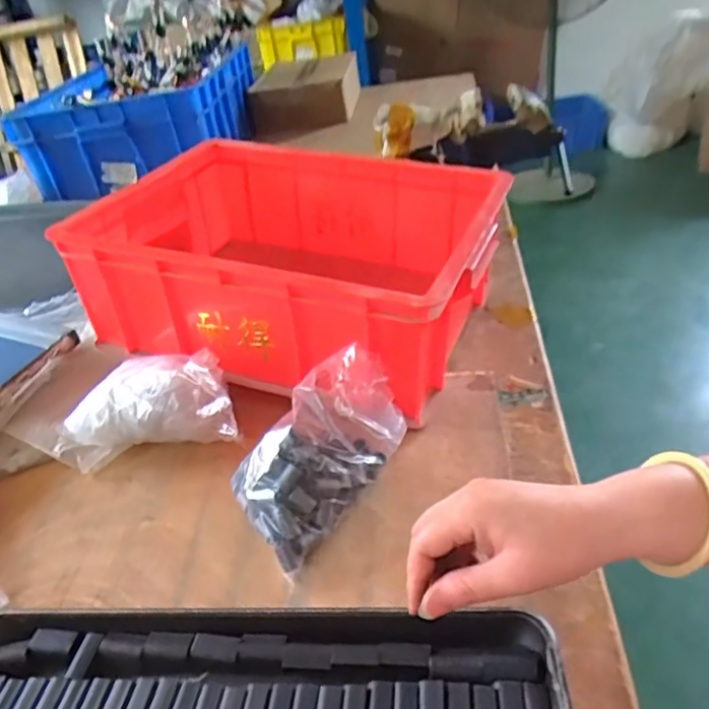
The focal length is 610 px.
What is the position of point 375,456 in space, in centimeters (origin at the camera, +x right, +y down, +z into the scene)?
(1.7, 8.1, 48.3)

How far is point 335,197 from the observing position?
29.71 inches

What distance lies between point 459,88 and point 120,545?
1.50 metres

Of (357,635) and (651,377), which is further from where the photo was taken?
(651,377)

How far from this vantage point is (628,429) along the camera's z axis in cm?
154.0

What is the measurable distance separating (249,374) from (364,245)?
0.877ft

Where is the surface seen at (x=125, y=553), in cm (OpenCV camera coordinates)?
(-18.5, 16.0, 49.0)

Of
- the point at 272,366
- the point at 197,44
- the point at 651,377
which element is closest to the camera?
the point at 272,366

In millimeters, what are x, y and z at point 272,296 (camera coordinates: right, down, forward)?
(-70, -50, 518)

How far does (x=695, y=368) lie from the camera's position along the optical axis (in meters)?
1.69

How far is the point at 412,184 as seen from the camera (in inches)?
27.85

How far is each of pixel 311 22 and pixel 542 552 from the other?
8.151 feet

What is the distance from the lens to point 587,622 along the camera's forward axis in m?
0.41

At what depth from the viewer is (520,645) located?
37.8 centimetres

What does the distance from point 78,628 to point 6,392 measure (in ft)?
0.94

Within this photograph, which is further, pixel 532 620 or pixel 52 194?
pixel 52 194

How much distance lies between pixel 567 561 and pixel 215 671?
234 mm

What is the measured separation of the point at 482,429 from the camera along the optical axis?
1.783ft

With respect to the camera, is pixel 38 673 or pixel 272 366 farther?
pixel 272 366

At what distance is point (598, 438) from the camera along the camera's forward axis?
4.975 feet

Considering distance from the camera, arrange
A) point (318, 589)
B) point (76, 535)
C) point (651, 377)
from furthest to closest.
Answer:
point (651, 377), point (76, 535), point (318, 589)

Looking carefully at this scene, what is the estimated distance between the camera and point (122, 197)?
2.173 ft

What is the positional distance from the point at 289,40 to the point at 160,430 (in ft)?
7.61
